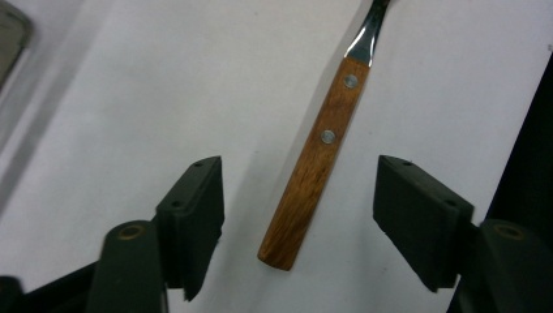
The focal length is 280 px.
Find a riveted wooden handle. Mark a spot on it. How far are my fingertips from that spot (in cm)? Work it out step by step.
Where the fingertips would meet: pixel (300, 175), depth ≈ 11.4 cm
Riveted wooden handle: pixel (287, 231), depth ≈ 12.8 cm
Forward = object depth − fingertip depth = 12.8 − 11.4 = 1.4 cm
Right of the fingertips ≈ -0.5 cm
Down from the fingertips ≈ 2.6 cm
Distance = √(forward² + right² + down²) = √(1.4² + (-0.5)² + 2.6²) = 3.0 cm
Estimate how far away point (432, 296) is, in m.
0.133
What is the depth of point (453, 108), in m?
0.141
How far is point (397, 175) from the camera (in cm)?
9.0
